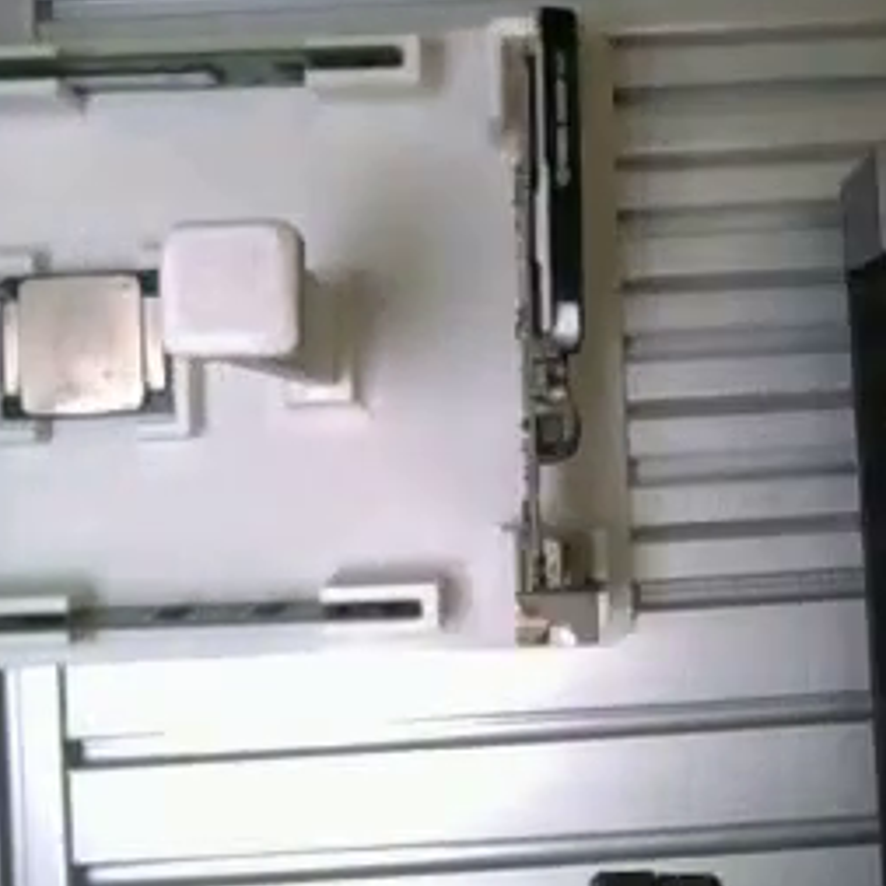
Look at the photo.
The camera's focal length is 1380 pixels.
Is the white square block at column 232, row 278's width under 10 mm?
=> No.
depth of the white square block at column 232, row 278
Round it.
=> About 11 in.
